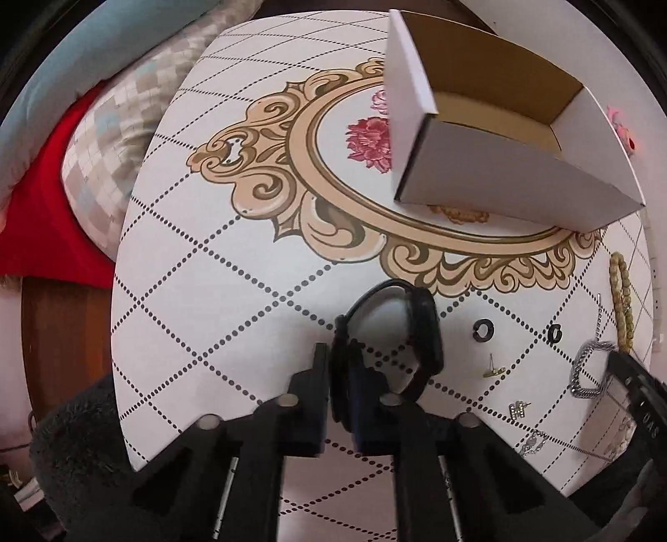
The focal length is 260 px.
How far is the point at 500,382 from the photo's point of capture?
121mm

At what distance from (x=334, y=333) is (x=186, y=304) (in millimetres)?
90

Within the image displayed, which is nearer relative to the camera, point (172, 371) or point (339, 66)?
point (172, 371)

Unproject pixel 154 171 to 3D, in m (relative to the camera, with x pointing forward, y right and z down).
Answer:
(0.151, -0.144, -0.088)

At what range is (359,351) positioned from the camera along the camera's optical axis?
115 millimetres

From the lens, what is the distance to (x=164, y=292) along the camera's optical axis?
0.136 metres

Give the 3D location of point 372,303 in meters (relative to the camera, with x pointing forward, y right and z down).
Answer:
(0.131, 0.019, 0.011)

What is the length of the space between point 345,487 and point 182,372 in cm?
12.0

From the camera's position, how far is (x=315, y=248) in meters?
0.137

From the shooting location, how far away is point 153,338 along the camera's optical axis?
5.20 inches

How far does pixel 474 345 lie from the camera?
126 millimetres

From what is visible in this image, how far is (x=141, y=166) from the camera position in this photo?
0.153 metres

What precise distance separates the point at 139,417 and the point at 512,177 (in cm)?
27.2

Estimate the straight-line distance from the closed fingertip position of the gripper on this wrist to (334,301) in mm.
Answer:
25

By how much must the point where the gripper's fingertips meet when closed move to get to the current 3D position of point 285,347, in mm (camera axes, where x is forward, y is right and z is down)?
(-1, -26, -1)

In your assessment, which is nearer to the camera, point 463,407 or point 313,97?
point 463,407

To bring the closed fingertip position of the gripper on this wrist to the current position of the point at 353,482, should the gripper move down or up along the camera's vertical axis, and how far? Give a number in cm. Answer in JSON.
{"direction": "down", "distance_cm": 8.2}

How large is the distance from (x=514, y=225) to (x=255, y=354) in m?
0.178

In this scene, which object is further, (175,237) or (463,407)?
(175,237)

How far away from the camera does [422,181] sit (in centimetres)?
11.4

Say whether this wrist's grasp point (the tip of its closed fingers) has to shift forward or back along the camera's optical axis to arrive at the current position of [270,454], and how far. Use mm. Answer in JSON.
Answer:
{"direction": "back", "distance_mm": 76}

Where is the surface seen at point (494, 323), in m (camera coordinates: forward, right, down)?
(0.127, 0.092, 0.024)

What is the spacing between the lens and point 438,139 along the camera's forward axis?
0.265ft

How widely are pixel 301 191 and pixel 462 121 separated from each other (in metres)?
0.133

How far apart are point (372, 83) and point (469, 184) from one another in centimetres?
12.4
